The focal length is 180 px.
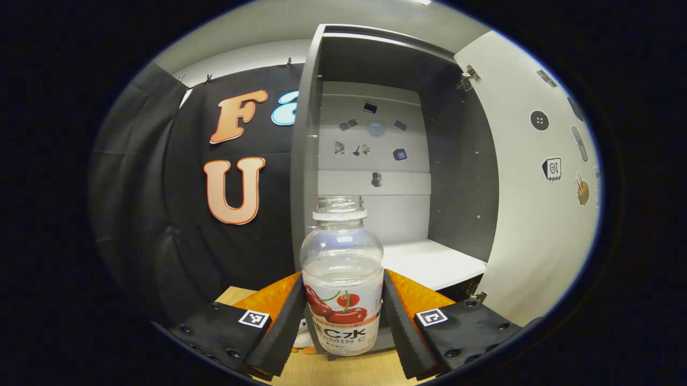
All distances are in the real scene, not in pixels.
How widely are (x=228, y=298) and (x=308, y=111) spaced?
0.866 metres

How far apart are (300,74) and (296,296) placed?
1.057 m

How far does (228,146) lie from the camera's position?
2.115 ft

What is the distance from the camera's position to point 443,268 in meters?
0.270

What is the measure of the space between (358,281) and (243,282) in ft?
2.842

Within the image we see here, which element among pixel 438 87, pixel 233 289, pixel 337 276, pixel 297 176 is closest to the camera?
pixel 337 276

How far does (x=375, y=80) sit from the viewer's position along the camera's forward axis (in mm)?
487

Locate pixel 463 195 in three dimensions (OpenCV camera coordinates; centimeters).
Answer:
(30.9, 0.3, 35.4)

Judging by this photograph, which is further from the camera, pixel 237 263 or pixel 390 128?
pixel 237 263

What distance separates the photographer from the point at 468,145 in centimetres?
32.4

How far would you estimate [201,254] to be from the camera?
632 millimetres

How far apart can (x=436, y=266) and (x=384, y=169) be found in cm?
34.1

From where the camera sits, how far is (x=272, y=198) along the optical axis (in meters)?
0.650

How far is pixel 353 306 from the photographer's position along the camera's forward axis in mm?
93

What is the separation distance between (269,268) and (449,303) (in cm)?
76.1

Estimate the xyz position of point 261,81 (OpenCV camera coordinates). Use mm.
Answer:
(-446, -723, 687)

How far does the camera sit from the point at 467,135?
0.320 metres

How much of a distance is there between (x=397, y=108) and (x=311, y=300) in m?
0.638

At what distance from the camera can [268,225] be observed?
25.53 inches

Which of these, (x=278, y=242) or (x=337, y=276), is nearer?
(x=337, y=276)

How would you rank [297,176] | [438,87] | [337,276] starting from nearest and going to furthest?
1. [337,276]
2. [297,176]
3. [438,87]

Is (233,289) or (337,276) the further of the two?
(233,289)

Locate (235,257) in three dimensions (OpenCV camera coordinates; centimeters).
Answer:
(-49.3, 33.5, 64.5)
